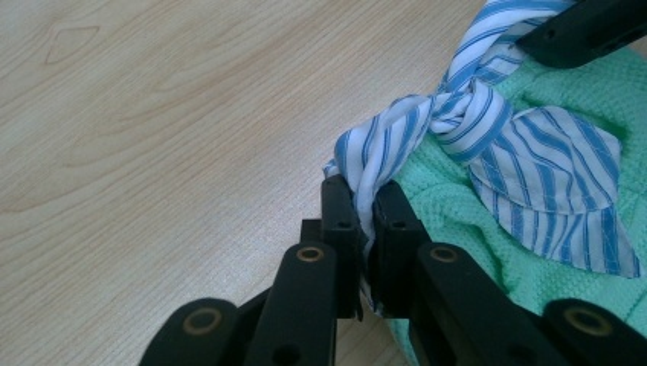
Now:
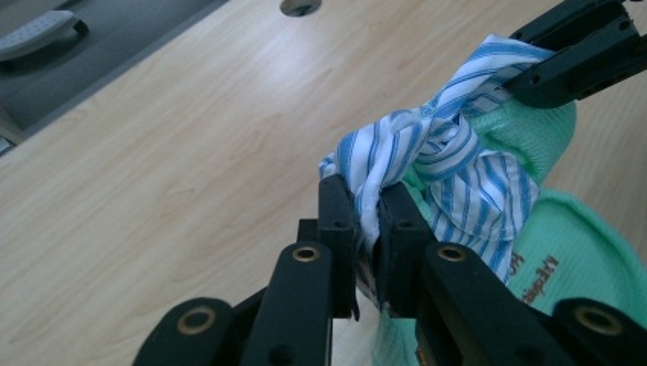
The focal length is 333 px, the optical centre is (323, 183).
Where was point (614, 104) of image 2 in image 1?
out of view
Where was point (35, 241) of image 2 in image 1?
out of view
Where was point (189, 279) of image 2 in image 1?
[94, 164]
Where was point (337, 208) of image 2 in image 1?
on the gripper
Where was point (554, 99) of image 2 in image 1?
moved
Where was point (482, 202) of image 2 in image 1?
moved
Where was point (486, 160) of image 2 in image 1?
moved
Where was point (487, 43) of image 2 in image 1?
moved
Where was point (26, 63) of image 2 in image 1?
out of view
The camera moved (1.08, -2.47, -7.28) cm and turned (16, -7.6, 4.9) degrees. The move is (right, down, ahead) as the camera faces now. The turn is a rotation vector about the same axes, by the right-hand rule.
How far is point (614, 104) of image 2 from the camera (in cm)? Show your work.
In image 1: out of view, so can't triangulate
Estimated depth ≈ 26.0 cm
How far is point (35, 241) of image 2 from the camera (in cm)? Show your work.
In image 1: out of view, so can't triangulate
Estimated depth ≈ 26.3 cm
